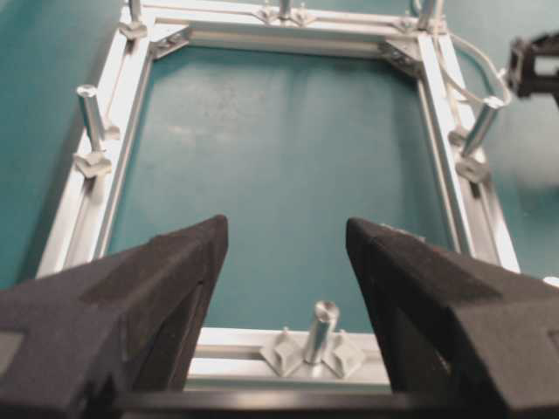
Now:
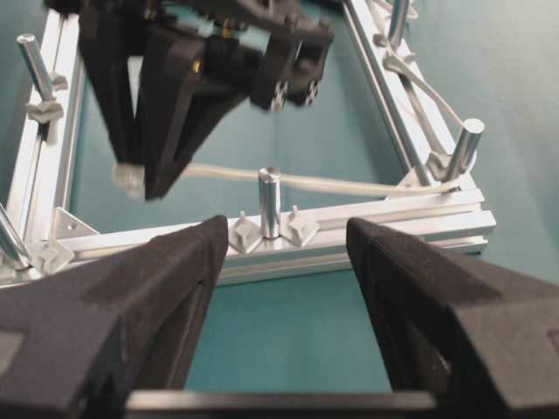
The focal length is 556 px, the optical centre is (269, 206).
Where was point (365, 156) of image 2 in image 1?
hidden
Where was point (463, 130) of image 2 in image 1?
hidden
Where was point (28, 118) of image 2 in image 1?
[74, 169]
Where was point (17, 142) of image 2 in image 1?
[59, 186]
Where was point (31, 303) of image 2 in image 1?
on the gripper
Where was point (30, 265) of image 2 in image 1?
hidden
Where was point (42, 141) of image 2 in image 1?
[85, 199]
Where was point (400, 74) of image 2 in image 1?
[471, 183]
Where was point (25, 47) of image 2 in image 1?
[85, 99]
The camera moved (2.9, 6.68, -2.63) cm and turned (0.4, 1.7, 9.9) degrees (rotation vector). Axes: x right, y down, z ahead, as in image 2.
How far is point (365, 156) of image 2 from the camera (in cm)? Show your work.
Match in image 1: hidden, so can't triangulate
Depth by eye ≈ 42.6 cm
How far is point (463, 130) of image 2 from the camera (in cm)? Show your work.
Match in image 1: hidden, so can't triangulate
Depth by eye ≈ 32.9 cm
